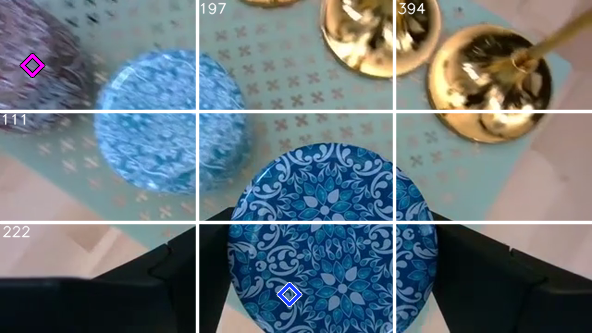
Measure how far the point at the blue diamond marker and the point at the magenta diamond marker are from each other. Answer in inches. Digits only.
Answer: 5.5
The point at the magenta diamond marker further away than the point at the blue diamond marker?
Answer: Yes.
